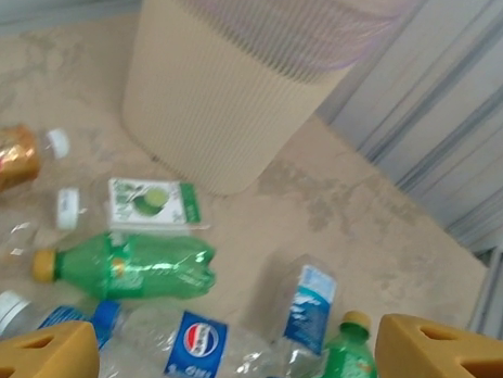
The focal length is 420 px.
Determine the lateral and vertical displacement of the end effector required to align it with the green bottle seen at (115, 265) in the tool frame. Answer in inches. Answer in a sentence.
To line the gripper up with the green bottle seen at (115, 265) in its own frame, it should move 4.0 inches left and 6.0 inches down.
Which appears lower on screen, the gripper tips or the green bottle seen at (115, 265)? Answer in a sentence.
The gripper tips are lower in the shot.
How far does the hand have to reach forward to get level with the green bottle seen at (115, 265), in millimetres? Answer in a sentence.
The fingertips would draw even with the green bottle seen at (115, 265) after a forward move of 225 millimetres.
